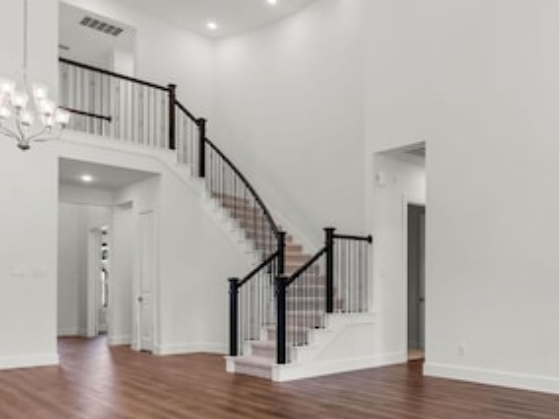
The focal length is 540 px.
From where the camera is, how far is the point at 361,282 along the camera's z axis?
7.26 m

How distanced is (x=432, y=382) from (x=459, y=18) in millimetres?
4223

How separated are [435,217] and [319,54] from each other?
163 inches

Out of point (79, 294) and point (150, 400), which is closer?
point (150, 400)

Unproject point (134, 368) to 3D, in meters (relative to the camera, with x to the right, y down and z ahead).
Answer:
(-1.81, 2.13, 7.54)

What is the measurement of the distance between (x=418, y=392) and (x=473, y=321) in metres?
1.13

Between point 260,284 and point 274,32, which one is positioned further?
point 274,32

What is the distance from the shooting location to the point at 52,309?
27.2 ft

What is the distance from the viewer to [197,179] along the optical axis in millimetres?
9804

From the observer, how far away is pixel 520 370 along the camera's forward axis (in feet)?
16.8

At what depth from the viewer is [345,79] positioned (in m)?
8.61

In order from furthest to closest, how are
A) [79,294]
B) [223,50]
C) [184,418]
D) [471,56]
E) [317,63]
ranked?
[79,294], [223,50], [317,63], [471,56], [184,418]

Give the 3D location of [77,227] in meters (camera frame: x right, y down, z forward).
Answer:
(-4.39, 0.54, 14.04)

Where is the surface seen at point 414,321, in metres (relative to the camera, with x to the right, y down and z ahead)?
(2.22, 1.85, 8.54)

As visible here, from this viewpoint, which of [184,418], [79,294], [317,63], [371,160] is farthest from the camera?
[79,294]

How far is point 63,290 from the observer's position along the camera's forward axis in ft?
44.9

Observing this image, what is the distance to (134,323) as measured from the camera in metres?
10.1

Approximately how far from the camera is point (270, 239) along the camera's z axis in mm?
9347

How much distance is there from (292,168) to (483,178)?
167 inches

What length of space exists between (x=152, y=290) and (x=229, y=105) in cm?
380

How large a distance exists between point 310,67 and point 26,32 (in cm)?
384

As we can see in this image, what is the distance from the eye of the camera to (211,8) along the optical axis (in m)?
10.6

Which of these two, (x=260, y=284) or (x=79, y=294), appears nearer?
(x=260, y=284)
